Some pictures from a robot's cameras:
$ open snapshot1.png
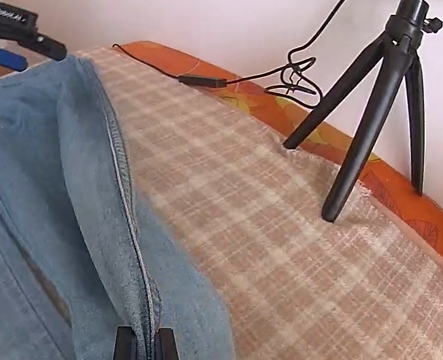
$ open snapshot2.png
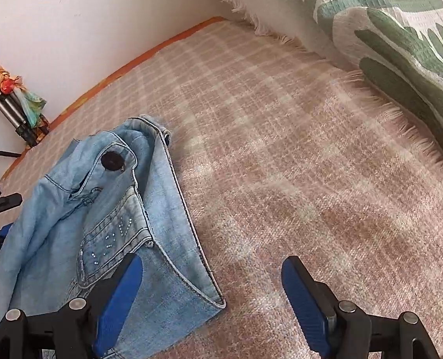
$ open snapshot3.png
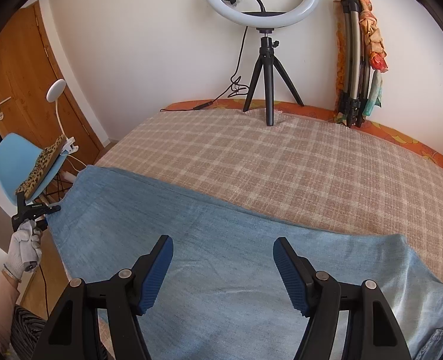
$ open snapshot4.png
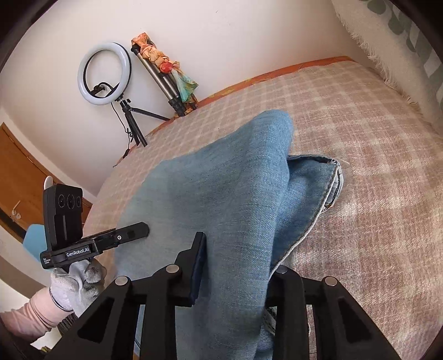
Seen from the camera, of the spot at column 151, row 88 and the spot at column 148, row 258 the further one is the spot at column 151, row 88.
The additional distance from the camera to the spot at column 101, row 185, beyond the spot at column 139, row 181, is 91 cm.
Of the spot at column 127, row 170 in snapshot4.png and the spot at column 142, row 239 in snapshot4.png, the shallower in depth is the spot at column 142, row 239 in snapshot4.png.
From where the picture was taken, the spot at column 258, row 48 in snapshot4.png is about 33 cm away.
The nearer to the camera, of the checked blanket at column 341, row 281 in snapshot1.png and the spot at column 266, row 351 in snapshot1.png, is the spot at column 266, row 351 in snapshot1.png.
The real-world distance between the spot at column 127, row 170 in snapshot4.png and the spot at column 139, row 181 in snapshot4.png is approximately 19 cm.
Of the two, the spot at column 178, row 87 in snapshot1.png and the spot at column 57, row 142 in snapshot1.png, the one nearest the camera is the spot at column 57, row 142 in snapshot1.png.
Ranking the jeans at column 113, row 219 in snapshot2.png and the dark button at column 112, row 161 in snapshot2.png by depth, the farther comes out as the dark button.
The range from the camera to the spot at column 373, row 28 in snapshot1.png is 34 cm.
